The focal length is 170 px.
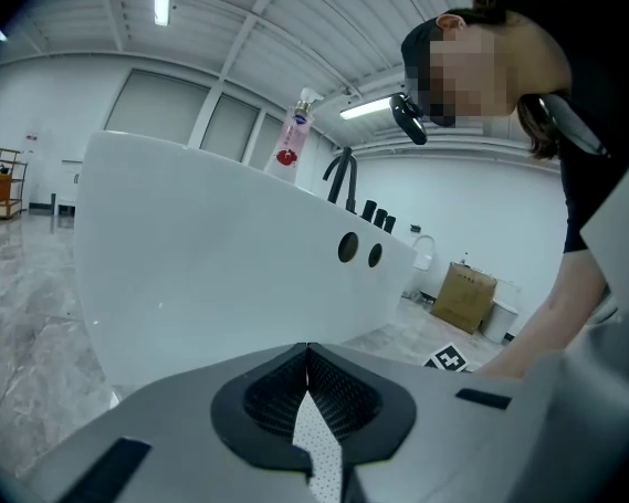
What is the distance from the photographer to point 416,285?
7.527 feet

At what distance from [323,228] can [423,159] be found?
11.376 ft

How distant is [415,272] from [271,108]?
12.795 feet

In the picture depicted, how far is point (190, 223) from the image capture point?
0.26m

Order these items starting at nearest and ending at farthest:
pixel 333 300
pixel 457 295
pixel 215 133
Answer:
pixel 333 300 < pixel 457 295 < pixel 215 133

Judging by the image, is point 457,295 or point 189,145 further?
point 189,145

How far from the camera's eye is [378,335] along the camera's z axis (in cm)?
91.6

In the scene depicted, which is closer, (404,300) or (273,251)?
(273,251)

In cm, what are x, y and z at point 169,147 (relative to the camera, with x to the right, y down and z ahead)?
(-23.8, -18.0, 20.0)

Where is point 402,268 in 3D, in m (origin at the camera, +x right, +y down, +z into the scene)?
(0.535, 0.096, 0.951)

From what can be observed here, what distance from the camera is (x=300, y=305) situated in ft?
1.62

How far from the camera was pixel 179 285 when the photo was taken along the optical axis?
26.7 cm

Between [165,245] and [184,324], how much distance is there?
180 millimetres

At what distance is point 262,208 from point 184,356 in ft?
1.34

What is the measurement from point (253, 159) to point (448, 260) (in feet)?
12.75

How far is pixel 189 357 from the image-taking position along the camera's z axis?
307mm

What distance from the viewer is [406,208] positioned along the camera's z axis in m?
2.89

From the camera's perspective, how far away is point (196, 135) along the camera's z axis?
2135mm

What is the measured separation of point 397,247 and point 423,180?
275.2 centimetres

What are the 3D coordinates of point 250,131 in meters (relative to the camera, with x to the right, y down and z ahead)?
(-1.209, -2.374, 2.763)

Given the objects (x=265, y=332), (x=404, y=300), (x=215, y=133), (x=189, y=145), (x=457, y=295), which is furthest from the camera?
(x=215, y=133)

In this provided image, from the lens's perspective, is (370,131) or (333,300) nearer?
(333,300)

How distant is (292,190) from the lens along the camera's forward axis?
37.1cm
